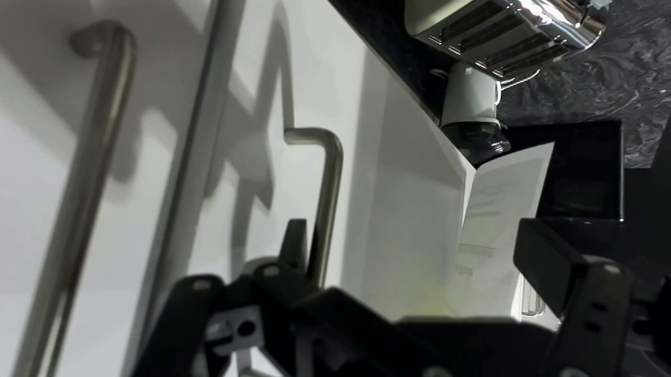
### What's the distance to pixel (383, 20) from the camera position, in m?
0.912

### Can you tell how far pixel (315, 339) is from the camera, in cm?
9.2

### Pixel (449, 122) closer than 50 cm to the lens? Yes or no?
no

